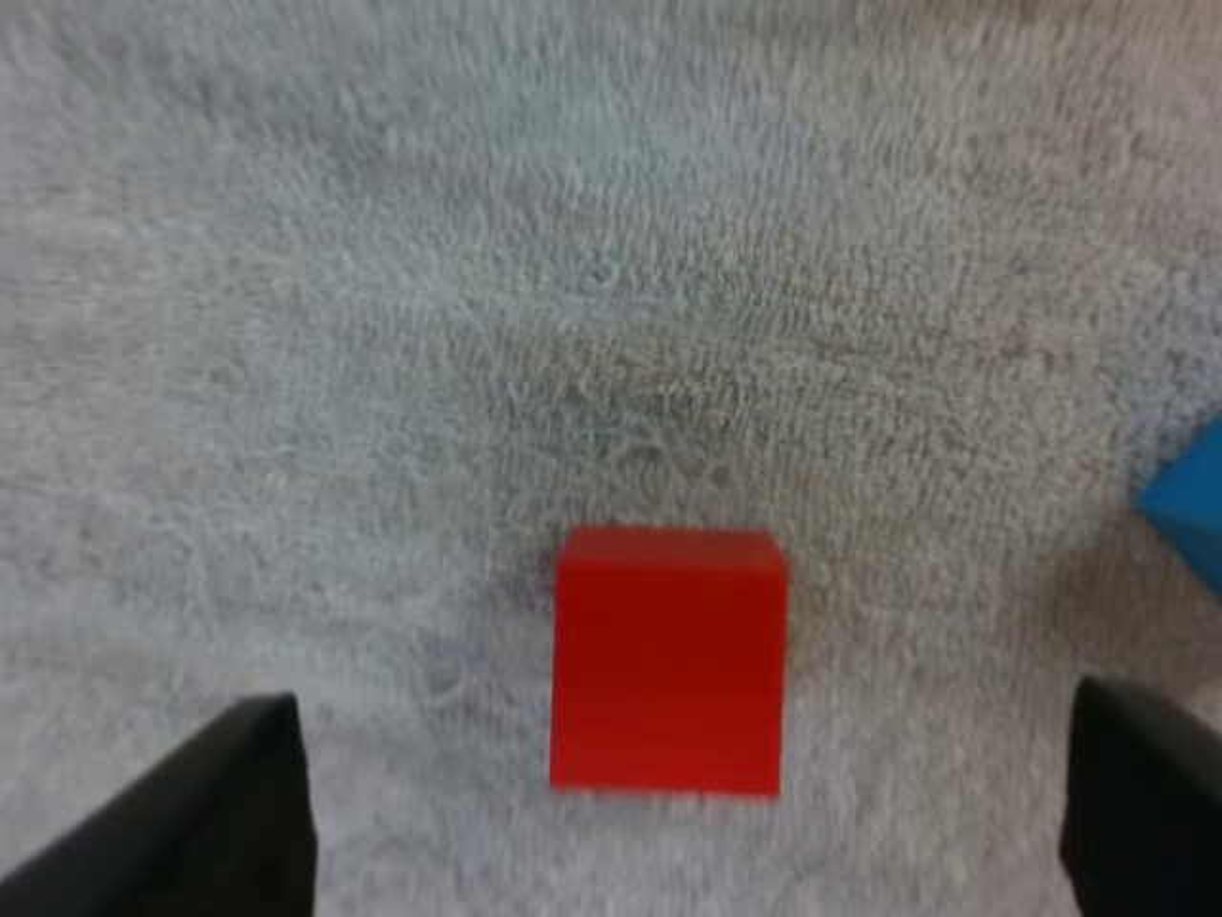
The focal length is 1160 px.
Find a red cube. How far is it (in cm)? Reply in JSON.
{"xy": [669, 660], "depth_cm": 19.6}
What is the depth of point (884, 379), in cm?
22.9
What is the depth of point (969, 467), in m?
0.230
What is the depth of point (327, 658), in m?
0.234
